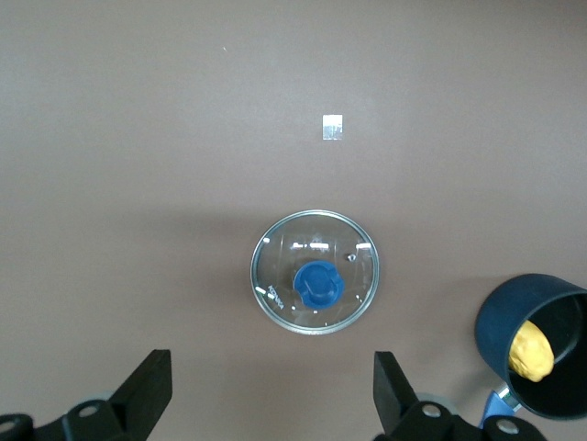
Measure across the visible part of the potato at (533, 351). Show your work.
Real size ≈ 6.3 cm
Endpoints: (520, 375), (544, 334)
Size in pixels = sqrt((544 - 520)^2 + (375 - 334)^2) = 48 px
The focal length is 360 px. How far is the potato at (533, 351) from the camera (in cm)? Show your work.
Distance = focal length * real size / size in pixels = 360 * 6.3 / 48 = 47.2 cm
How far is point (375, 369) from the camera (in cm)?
14.6
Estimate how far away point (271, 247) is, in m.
0.467
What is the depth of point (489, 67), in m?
0.436
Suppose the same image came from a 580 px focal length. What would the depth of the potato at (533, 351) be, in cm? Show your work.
Distance = focal length * real size / size in pixels = 580 * 6.3 / 48 = 76.1 cm
